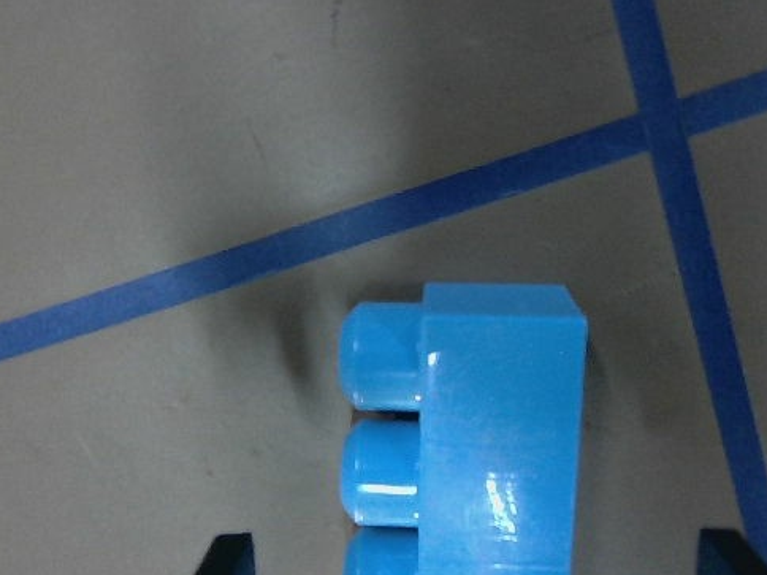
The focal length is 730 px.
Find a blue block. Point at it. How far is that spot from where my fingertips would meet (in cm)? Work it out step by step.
Where the fingertips would meet: at (479, 542), depth ≈ 16.0 cm
Blue block: at (458, 493), depth ≈ 17.9 cm
Ahead = object depth - fingertip depth = 17.9 - 16.0 = 1.9 cm
Right of the fingertips ≈ -0.4 cm
Down from the fingertips ≈ -0.5 cm
Distance = √(ahead² + right² + down²) = √(1.9² + (-0.4)² + (-0.5)²) = 2.0 cm
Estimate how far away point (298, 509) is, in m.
0.213
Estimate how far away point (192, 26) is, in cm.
18.1
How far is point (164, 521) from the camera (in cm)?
21.4
